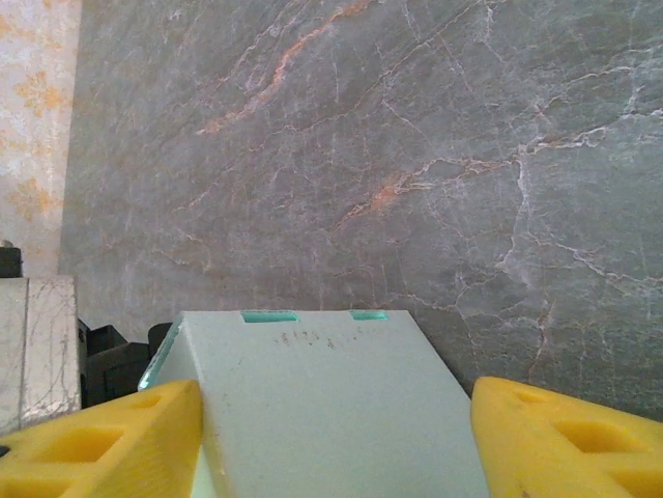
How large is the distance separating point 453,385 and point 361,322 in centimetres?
3.9

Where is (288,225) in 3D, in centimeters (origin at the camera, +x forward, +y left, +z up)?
(23.1, 2.7, 1.1)

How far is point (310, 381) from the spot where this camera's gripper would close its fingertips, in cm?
1.4

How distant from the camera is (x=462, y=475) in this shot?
10.9 centimetres

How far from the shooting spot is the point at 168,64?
1.134 ft

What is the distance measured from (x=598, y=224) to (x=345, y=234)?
0.353 ft

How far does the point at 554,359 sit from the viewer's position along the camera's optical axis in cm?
13.6

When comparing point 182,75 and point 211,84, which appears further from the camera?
point 182,75

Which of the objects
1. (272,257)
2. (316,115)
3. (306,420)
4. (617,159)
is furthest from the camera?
(272,257)

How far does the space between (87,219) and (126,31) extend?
0.22 m

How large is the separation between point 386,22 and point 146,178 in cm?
27.1

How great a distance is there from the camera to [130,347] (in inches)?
5.72

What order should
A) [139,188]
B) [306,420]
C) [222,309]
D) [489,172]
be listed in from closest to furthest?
[306,420]
[489,172]
[222,309]
[139,188]

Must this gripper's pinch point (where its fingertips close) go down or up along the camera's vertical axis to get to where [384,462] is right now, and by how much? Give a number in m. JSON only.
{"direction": "down", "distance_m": 0.017}

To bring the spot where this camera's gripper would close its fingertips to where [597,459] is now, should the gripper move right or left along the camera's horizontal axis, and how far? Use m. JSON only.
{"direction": "right", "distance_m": 0.038}

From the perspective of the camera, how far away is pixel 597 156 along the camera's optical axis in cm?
12.9

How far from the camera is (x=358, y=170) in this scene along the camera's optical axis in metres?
0.20

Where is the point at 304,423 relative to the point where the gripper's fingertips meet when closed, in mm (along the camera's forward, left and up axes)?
(0, 8, -6)

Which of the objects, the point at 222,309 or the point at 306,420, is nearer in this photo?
the point at 306,420

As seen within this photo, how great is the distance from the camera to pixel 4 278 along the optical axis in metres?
0.09

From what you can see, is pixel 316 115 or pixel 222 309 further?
pixel 222 309

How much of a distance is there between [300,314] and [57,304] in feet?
0.21

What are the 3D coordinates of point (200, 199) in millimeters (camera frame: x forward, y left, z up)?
(301, 101, 34)

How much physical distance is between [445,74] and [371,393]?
129 mm

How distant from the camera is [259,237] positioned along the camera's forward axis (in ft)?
0.82

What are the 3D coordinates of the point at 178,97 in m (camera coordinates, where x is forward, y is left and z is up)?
(0.330, 0.129, 0.122)

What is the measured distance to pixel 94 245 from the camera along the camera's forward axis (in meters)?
0.46
